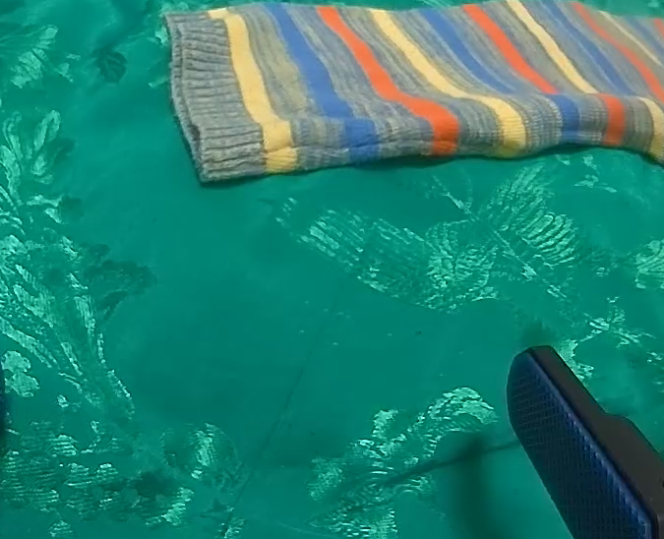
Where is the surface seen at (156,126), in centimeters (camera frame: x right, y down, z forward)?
(-5.4, -4.4, 17.8)

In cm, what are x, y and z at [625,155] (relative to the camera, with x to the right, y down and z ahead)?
(11.2, -3.8, 20.8)

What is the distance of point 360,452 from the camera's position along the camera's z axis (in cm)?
12.4

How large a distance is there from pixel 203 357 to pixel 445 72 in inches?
5.93

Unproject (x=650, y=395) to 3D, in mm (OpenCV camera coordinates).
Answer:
(84, 36, 143)

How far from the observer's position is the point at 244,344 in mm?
136

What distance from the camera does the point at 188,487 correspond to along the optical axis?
0.11 meters

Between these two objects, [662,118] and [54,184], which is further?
[662,118]

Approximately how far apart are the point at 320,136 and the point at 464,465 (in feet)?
0.33

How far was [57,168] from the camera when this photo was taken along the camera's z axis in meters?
0.16

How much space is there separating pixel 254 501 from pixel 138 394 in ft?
0.11

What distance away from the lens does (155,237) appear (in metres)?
0.15

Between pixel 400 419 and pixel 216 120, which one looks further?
pixel 216 120

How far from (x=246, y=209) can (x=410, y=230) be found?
45 mm

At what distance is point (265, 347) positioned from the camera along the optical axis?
5.36 inches

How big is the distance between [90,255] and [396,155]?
0.316 feet

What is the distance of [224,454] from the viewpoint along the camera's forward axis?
0.12 metres

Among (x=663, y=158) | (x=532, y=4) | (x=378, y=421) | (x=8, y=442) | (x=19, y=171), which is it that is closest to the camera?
(x=8, y=442)

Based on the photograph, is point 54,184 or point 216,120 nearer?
point 54,184

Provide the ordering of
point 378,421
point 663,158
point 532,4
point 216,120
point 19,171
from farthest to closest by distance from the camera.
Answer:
1. point 532,4
2. point 663,158
3. point 216,120
4. point 19,171
5. point 378,421

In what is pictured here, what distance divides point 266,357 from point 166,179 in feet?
0.20

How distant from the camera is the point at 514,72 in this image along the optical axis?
23.2 cm

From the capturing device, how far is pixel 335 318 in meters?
0.14
